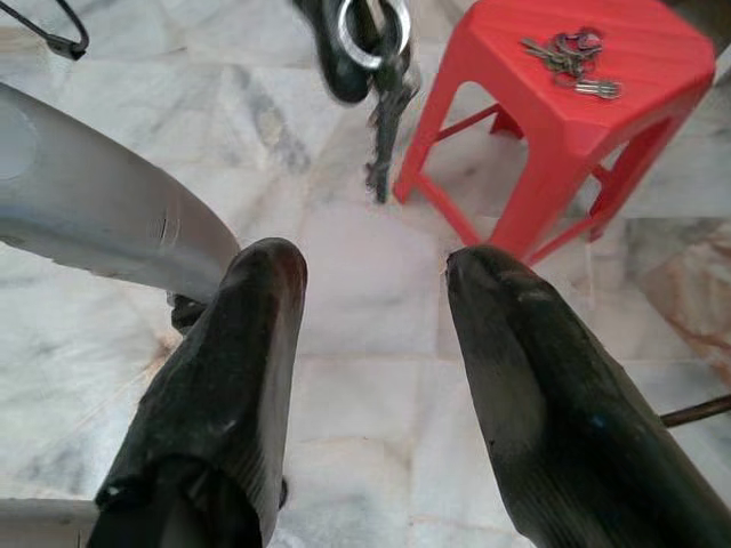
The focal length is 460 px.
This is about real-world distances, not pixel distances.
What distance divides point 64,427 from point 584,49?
3.397 ft

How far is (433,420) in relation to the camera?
2.738 feet

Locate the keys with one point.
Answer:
[384, 109]

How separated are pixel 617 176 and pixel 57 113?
86.6cm

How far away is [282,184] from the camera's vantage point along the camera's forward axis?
105.1cm

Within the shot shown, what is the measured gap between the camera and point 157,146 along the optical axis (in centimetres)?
108.4

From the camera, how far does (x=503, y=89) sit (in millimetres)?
627

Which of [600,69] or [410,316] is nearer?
[600,69]

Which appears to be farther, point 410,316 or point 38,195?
point 410,316

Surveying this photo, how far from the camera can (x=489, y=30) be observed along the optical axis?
2.048 ft

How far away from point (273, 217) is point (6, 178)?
2.548ft

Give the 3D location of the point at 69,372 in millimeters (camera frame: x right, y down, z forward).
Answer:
(-561, 202, 861)

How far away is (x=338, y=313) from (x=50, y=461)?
0.568 meters

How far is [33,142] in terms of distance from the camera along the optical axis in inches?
9.73

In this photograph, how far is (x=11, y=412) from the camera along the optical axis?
82.9 cm

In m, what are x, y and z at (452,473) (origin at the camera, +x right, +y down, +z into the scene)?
(0.153, 0.362, 0.797)

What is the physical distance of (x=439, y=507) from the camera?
0.773 metres

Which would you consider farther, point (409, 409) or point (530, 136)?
point (409, 409)
